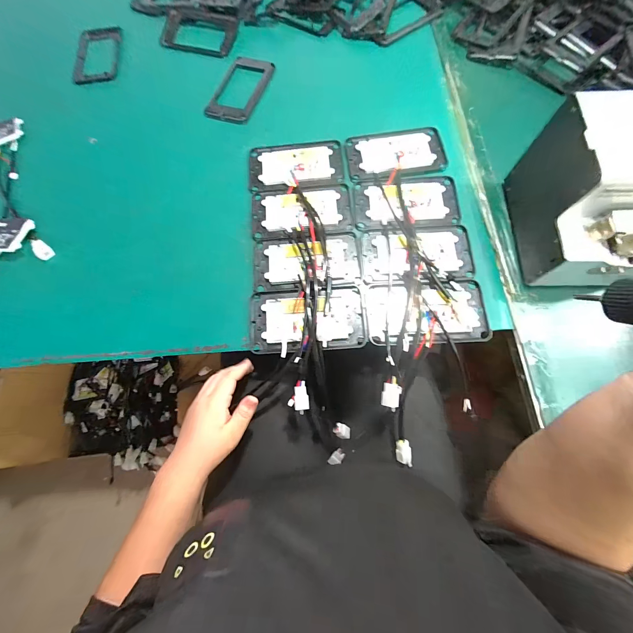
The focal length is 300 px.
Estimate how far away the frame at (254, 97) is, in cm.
53.9
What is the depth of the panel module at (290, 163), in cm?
48.0
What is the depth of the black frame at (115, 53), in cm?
58.9
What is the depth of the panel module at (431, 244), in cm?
41.9
